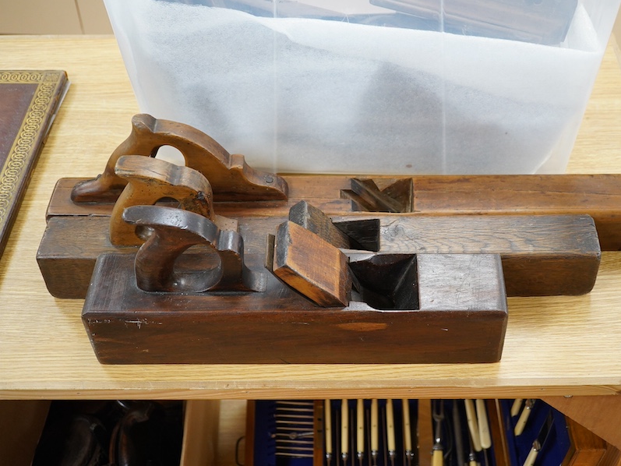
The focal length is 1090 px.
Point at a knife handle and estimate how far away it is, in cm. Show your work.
Pixel: (407, 428)
Endpoints: (404, 398), (408, 457)
Size in the image = sqrt((408 - 404)**2 + (457 - 398)**2) = 59 px
Physical size ~ 7.9 cm
Depth = focal length * physical size / size in the image = 1090 * 7.9 / 59 = 145.9 cm
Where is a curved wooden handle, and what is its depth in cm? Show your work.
Pixel: (194, 156)
Endpoints: (77, 184), (286, 182)
Size in the image = sqrt((286 - 77)**2 + (184 - 182)**2) = 209 px
Physical size ~ 22.2 cm
Depth = focal length * physical size / size in the image = 1090 * 22.2 / 209 = 115.8 cm
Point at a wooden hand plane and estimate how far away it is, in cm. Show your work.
Pixel: (291, 302)
Endpoints: (89, 293), (506, 312)
Size in the image = sqrt((506 - 89)**2 + (312 - 293)**2) = 417 px
Physical size ~ 41.4 cm
Depth = focal length * physical size / size in the image = 1090 * 41.4 / 417 = 108.2 cm
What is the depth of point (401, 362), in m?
1.119
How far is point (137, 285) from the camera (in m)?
1.090
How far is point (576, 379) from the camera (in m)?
1.100
